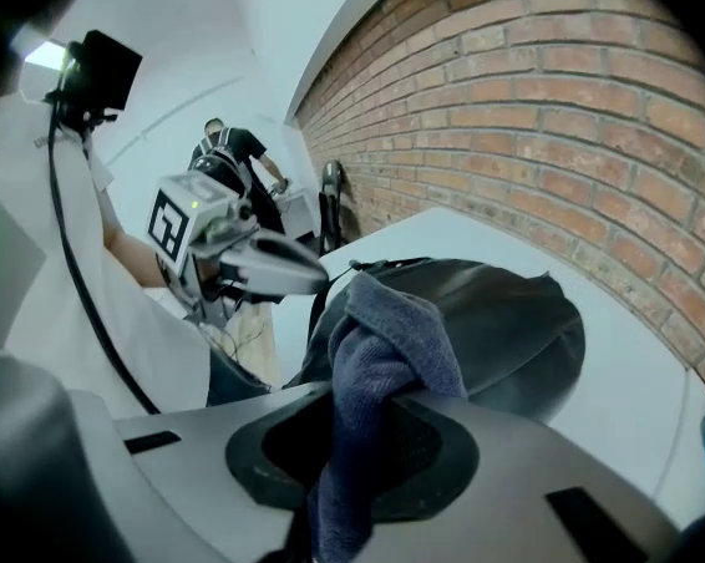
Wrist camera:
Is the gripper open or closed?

The gripper at the bottom of the view looks closed around a piece of dark blue fabric.

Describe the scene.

A gripper holds a dark blue cloth in front of a black bag on a white table beside a wall. Another gripper with a black and white square marker is to the left, near someone in white. Farther back, a person in dark clothes is standing by a white surface.

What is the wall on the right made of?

It seems to be made of reddish-orange bricks with mortar between them.

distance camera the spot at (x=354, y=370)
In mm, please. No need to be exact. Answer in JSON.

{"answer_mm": 90}

